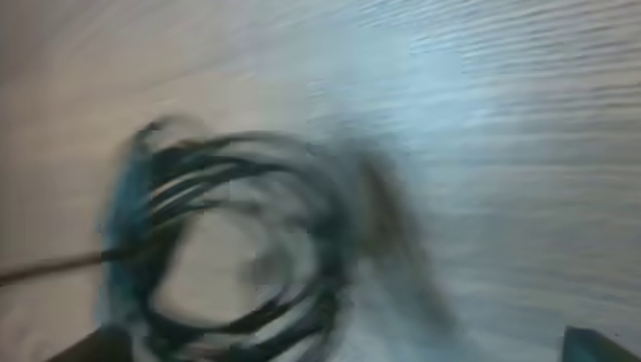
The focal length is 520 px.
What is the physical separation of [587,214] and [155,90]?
1.004 feet

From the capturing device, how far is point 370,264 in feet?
0.779

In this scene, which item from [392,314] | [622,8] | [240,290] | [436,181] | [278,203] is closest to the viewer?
[622,8]

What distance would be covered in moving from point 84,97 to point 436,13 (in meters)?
0.381

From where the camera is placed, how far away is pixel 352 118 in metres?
0.239

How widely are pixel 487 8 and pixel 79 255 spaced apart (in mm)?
455

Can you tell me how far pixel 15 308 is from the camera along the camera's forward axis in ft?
2.310

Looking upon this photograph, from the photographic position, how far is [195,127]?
0.341 meters

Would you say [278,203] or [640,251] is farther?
[278,203]

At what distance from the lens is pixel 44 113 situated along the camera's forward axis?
0.564 meters

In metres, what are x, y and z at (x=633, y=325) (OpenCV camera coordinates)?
(0.098, 0.045, 0.158)

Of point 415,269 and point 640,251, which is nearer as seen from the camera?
point 640,251

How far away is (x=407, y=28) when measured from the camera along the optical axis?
0.213 m

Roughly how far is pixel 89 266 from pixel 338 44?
365mm

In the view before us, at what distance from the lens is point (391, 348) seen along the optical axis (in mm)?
232

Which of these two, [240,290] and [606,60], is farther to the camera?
[240,290]

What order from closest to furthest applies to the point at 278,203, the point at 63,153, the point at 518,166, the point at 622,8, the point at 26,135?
1. the point at 622,8
2. the point at 518,166
3. the point at 278,203
4. the point at 63,153
5. the point at 26,135

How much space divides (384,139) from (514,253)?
0.242 feet

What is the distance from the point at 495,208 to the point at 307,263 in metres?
0.111

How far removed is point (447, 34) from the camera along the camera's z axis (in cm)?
19.9

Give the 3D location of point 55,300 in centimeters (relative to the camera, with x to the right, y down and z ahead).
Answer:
(-28.0, 12.6, 57.4)

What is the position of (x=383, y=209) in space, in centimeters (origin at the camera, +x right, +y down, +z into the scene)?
(2.8, 1.3, 23.0)

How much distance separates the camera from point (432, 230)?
0.211 metres
